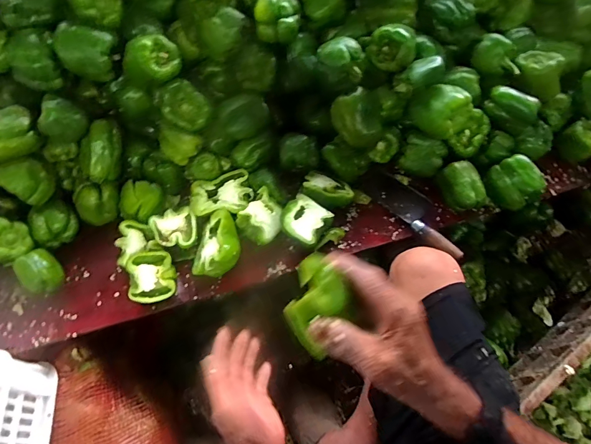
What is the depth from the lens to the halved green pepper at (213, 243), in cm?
62.8
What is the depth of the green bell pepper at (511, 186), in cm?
63.4
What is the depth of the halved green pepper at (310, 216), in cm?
63.3
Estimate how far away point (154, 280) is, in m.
0.586
